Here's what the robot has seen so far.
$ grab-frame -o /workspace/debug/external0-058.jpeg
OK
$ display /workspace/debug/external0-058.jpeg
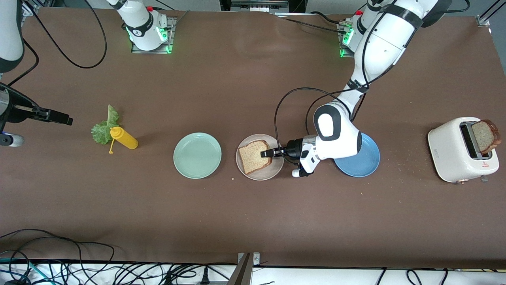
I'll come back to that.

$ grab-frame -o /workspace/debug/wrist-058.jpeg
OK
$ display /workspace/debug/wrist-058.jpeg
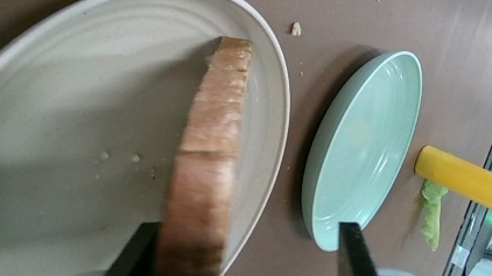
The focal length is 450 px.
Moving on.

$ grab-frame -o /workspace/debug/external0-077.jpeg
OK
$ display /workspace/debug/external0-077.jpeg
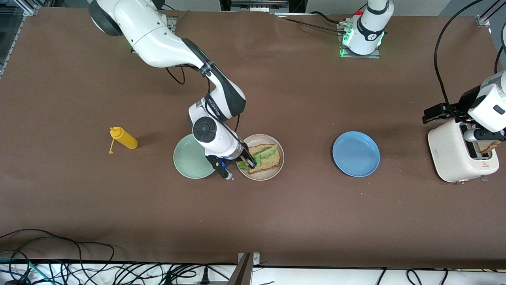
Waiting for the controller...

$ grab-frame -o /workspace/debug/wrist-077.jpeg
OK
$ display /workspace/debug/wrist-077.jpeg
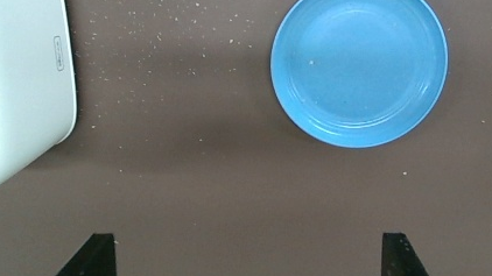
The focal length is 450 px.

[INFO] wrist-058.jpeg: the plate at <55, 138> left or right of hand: left
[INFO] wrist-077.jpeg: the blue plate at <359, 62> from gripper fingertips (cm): 38.1
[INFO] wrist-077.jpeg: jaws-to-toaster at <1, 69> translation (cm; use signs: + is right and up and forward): -22.6, 4.6, 22.2
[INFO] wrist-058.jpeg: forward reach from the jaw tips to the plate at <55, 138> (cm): 2.0
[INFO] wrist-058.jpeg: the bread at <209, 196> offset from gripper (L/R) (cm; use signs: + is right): -1.1
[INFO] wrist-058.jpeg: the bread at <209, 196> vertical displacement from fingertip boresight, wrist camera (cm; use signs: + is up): 2.7
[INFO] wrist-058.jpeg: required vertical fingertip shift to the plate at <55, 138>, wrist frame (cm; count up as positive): 3.4
